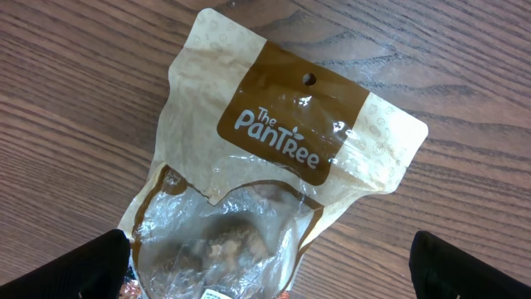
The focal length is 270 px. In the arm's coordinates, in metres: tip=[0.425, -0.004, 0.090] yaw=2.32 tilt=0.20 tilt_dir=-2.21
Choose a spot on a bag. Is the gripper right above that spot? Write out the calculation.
Bag: pixel (283, 142)
Spot straight below the gripper: (269, 178)
Error right in the image ≈ 0.008 m
Error up in the image ≈ 0.022 m
Image right, in the arm's axes = (cos(yaw), sin(yaw)) = (cos(2.32), sin(2.32)) = (-0.681, 0.732)
Image up, in the arm's axes = (-sin(yaw), cos(yaw)) = (-0.732, -0.681)
Move = error right × image right + error up × image up = 0.008 × (-0.681, 0.732) + 0.022 × (-0.732, -0.681) = (-0.022, -0.009) m
Goal = tip + move = (0.425, -0.004) + (-0.022, -0.009) = (0.403, -0.013) m
Distance to move = √((-0.022)² + (-0.009)²) = 0.024 m
Lined up (within 0.02 m)? 0.024 ≥ 0.02, so no
